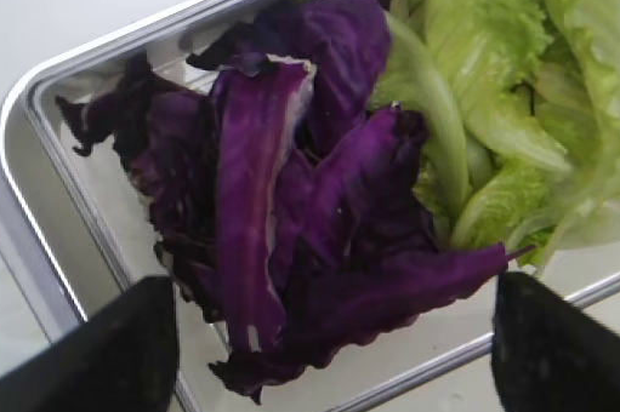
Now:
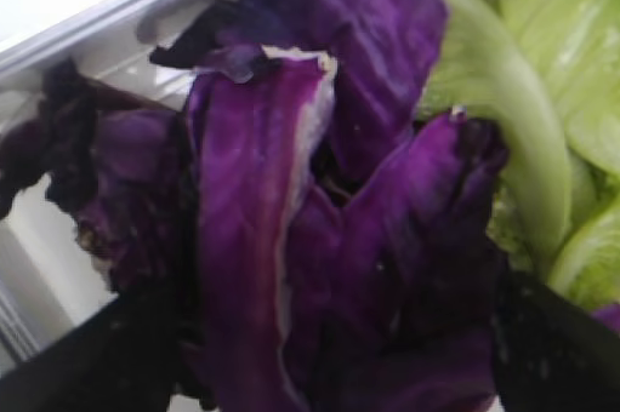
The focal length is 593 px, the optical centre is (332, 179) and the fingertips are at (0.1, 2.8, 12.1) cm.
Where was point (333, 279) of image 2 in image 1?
[306, 215]
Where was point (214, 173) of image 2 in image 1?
[229, 135]
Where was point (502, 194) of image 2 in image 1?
[427, 167]
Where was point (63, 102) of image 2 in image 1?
[135, 80]
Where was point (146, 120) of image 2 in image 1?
[185, 98]
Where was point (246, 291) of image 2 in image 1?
[247, 215]
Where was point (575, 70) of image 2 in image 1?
[471, 80]
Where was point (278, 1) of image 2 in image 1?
[278, 25]
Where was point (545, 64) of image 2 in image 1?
[452, 75]
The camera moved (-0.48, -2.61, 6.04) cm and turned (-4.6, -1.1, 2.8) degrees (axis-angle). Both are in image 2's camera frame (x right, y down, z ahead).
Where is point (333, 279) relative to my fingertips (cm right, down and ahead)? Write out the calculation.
Match in image 1: (306, 215)
Lens distortion: small
With the camera's turn undone = (306, 215) rotated by (4.6, 1.1, -2.8) degrees = (318, 168)
Parallax in y = 168 − 279 = -111 px
Pixels from centre = 168 − 179 = -11 px
Depth = (focal length × move down − pixels from centre × move ahead) / parallax = (593 × (-2.61) − (-11) × 6.04) / (-111) = (-1547.73 − (-66.44)) / (-111) = -1481.29 / (-111) = 13.3 cm
Right of the camera = (x − centre x) × depth / focal length = (333 − 332) × 13.3 / 593 = 0.0 cm
Down from the camera = (y − centre y) × depth / focal length = (279 − 179) × 13.3 / 593 = 2.2 cm
From the fingertips = (right, down, depth) − fingertips = (0.0, 2.2, 13.3) − (0.1, 2.8, 12.1) = (-0.1, -0.6, 1.2) cm
Between the fingers? maybe
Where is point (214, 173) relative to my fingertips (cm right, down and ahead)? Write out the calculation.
Match in image 1: (229, 135)
Lens distortion: small
With the camera's turn undone = (229, 135) rotated by (4.6, 1.1, -2.8) degrees = (237, 92)
Parallax in y = 92 − 173 = -81 px
Pixels from centre = 92 − 179 = -87 px
Depth = (focal length × move down − pixels from centre × move ahead) / parallax = (593 × (-2.61) − (-87) × 6.04) / (-81) = (-1547.73 − (-525.48)) / (-81) = -1022.25 / (-81) = 12.6 cm
Right of the camera = (x − centre x) × depth / focal length = (214 − 332) × 12.6 / 593 = -2.5 cm
Down from the camera = (y − centre y) × depth / focal length = (173 − 179) × 12.6 / 593 = -0.1 cm
From the fingertips = (right, down, depth) − fingertips = (-2.5, -0.1, 12.6) − (0.1, 2.8, 12.1) = (-2.6, -2.9, 0.5) cm
Between the fingers? no
